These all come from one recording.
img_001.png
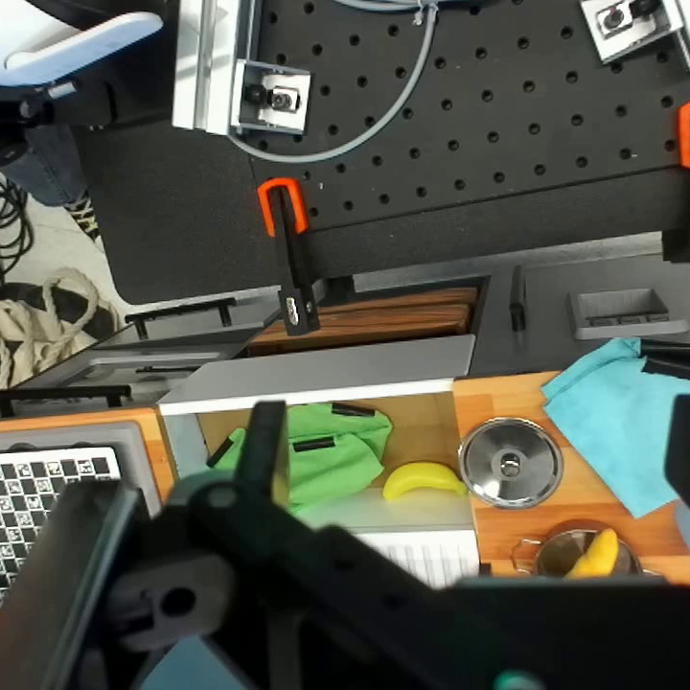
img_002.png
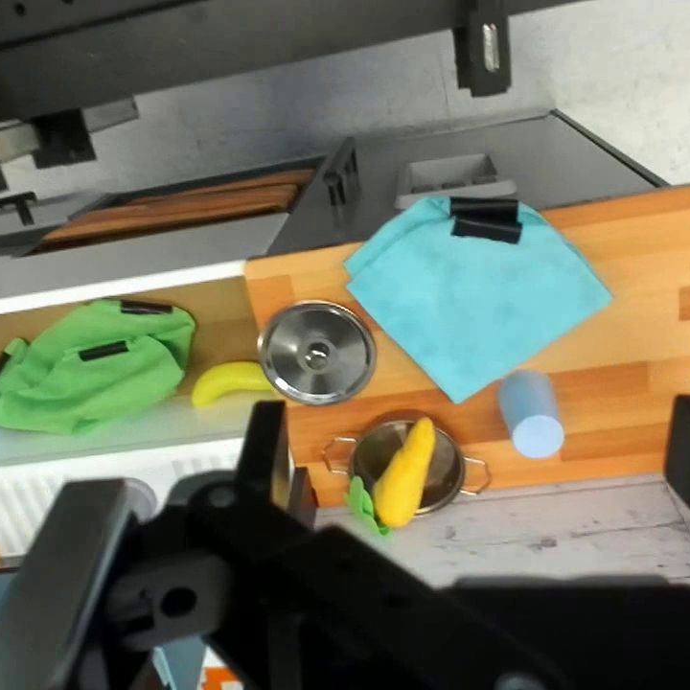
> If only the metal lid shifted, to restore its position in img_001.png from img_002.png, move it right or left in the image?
Right
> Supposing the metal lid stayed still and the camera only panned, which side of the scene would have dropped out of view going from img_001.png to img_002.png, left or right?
Left
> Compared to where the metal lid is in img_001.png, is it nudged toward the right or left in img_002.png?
Left
